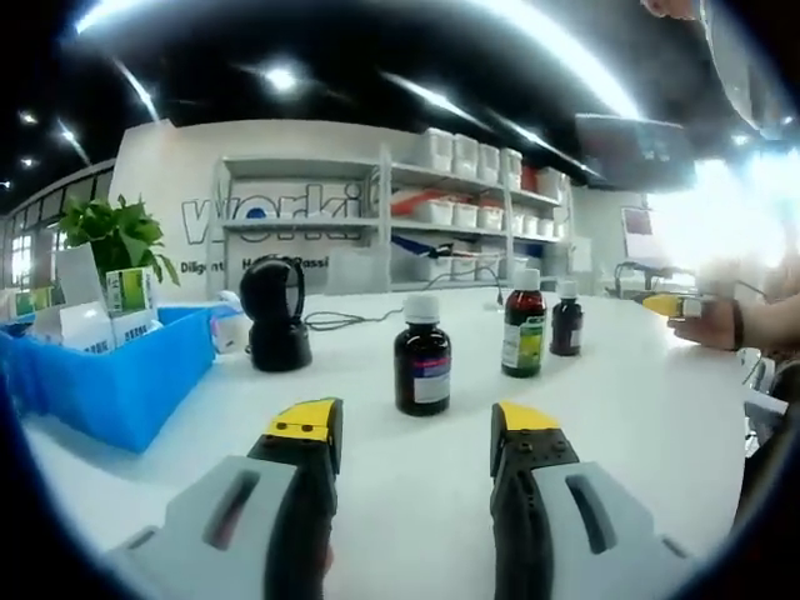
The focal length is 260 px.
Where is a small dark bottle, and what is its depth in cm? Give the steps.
Location: (423, 344)
Edge pixels: (395, 355), (450, 355)
Span in pixels = 450 − 395 = 55 px
Real span ≈ 4.3 cm
Depth = focal length × real span / span in pixels = 260 × 4.3 / 55 = 20.3 cm
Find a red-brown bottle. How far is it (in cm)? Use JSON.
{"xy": [526, 309], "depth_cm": 24.9}
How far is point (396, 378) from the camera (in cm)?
20.9
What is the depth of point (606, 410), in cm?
16.3
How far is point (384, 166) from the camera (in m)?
2.16
